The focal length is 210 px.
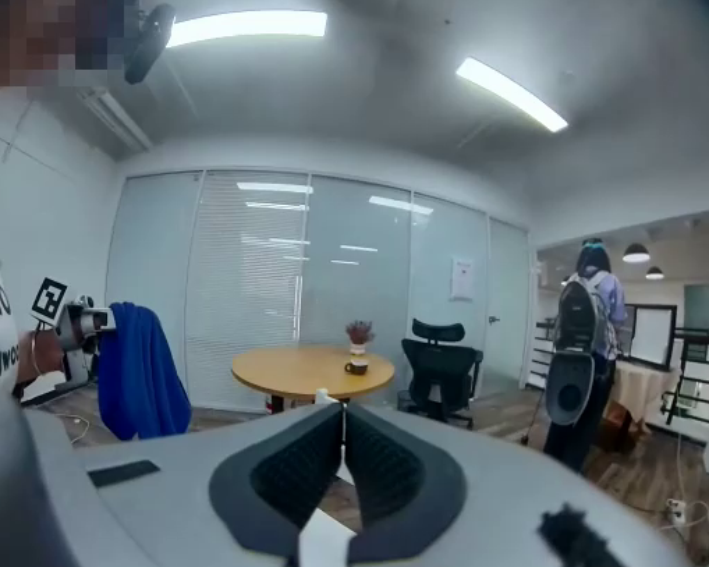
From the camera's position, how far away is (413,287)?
6.977 feet

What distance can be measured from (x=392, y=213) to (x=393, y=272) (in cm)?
61.4

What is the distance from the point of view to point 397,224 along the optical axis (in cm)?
213.8

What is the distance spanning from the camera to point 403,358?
6.735ft

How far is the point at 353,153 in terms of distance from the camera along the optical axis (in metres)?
2.093

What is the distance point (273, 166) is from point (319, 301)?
143.0 centimetres

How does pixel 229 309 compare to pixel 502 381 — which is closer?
pixel 229 309

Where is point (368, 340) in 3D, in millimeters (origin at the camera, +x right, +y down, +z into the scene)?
(102, 410, 1473)

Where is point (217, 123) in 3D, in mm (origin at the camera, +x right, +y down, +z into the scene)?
(-1481, -1808, 1784)

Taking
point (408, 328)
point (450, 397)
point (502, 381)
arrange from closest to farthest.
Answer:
1. point (450, 397)
2. point (408, 328)
3. point (502, 381)

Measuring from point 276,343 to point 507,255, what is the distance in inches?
119.15

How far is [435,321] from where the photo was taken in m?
2.160

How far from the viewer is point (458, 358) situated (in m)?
1.245

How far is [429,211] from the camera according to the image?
7.345ft

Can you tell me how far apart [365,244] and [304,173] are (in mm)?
945

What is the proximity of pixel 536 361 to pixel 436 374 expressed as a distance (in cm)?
242.0

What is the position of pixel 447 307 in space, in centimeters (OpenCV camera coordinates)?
(103.0, 25.1, 220.5)

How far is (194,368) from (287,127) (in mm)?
2659

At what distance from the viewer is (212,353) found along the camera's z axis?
1681 mm

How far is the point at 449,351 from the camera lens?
123.9 cm

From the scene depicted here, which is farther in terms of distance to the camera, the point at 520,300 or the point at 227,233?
the point at 520,300

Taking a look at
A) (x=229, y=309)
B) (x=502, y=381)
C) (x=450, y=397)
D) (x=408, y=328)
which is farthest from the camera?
(x=502, y=381)

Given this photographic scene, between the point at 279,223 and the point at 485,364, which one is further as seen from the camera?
the point at 485,364
